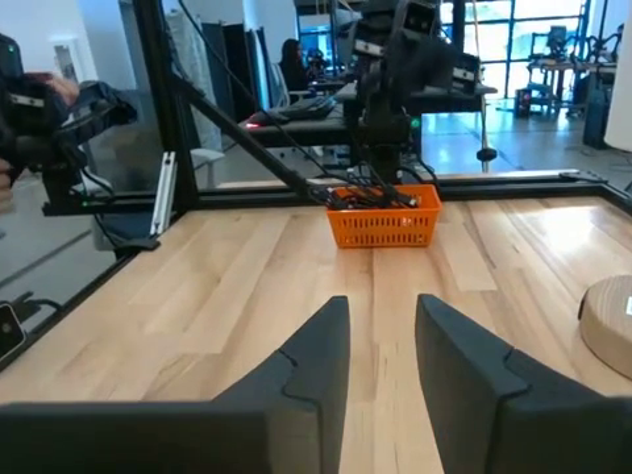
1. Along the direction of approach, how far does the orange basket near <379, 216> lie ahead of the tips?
Measured along the approach axis, the fingertips are short of the orange basket near <379, 216> by 43 centimeters.
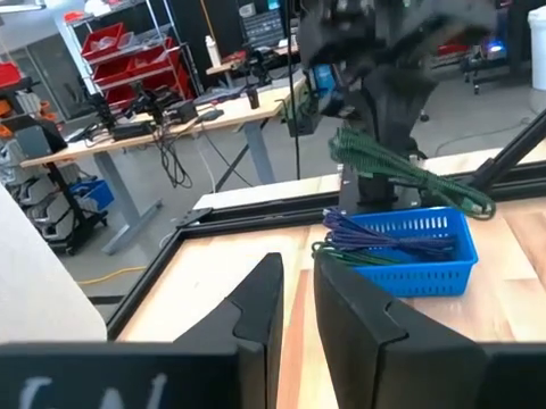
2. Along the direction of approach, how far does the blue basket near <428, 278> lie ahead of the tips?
Measured along the approach axis, the fingertips are short of the blue basket near <428, 278> by 25 centimeters.
